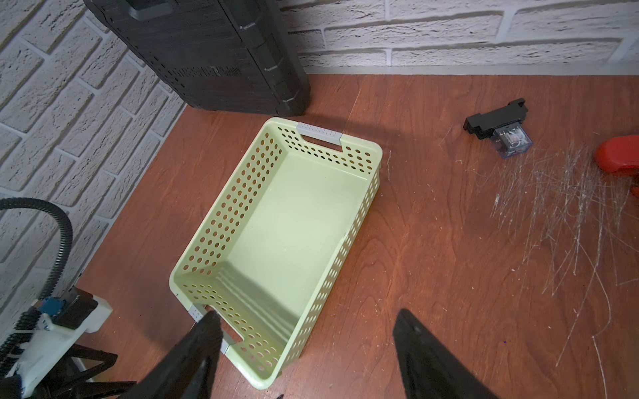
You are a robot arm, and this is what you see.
I'm wondering how far the surface at column 235, row 144 is from the surface at column 510, row 357. A rough figure will do. Answer: 0.55 m
I'm wondering how far the surface at column 118, row 269 is from the surface at column 143, row 108. A rough figure will do. Answer: 0.44 m
I'm wondering how far the surface at column 207, row 148 is from the surface at column 444, row 79. A rough figure will do. Answer: 0.52 m
Which is nearest the camera out of the surface at column 118, row 269 and the surface at column 510, row 357? Answer: the surface at column 510, row 357
How far does the surface at column 235, row 144 lie from the point of view of this shot? A rough figure will do. Answer: 0.53 m
Does the gap between the lens and the surface at column 207, row 148 exceed 0.2 m? Answer: yes
In this picture, how far from the camera is the surface at column 444, row 79? A rough figure will do. Answer: 0.39 m
The surface at column 143, row 108 is how far from the camera? A rough figure will do. Answer: 0.67 m
